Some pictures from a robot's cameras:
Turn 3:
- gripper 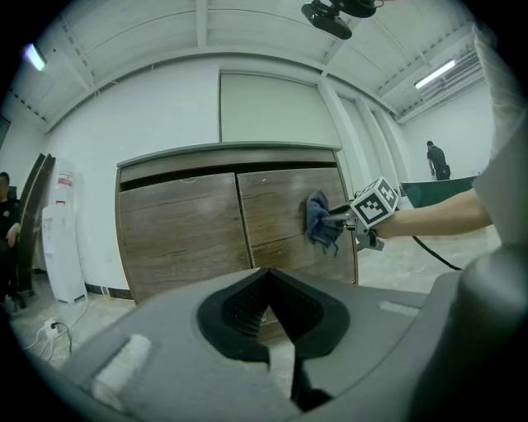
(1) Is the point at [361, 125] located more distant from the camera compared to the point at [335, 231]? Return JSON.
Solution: {"value": true}
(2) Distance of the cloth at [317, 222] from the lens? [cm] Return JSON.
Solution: {"value_cm": 33.8}
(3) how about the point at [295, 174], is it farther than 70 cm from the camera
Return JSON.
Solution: {"value": false}
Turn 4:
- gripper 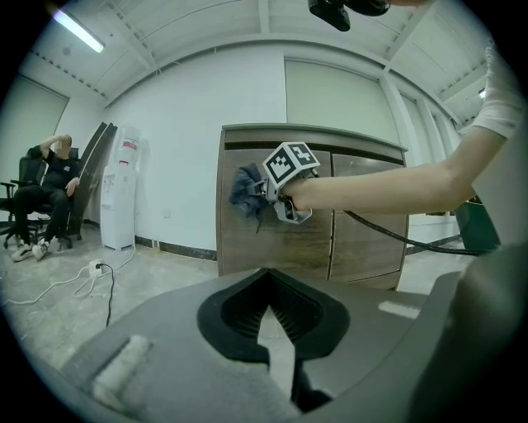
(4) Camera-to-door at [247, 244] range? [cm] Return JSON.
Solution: {"value_cm": 38.3}
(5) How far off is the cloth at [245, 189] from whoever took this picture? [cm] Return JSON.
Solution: {"value_cm": 34.1}
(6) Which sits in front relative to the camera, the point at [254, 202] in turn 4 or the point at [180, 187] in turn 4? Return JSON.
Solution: {"value": "point at [254, 202] in turn 4"}
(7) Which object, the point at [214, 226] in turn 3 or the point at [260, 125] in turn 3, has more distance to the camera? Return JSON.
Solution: {"value": "point at [260, 125] in turn 3"}
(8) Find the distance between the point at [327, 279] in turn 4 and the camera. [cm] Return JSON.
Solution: {"value_cm": 37.2}
